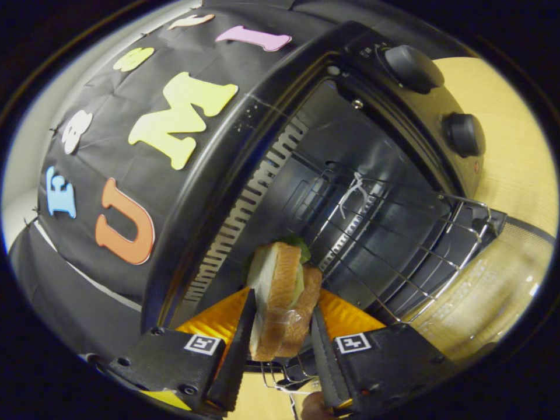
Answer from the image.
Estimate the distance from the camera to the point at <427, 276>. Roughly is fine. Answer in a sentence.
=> I'd estimate 101 millimetres.
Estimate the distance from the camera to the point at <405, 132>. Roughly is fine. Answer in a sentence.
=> I'd estimate 80 millimetres.
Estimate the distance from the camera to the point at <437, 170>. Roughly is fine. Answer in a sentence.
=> I'd estimate 92 millimetres.
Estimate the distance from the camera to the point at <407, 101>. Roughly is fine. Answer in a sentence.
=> I'd estimate 62 millimetres.
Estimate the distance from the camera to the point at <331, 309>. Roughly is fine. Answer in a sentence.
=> I'd estimate 98 millimetres.
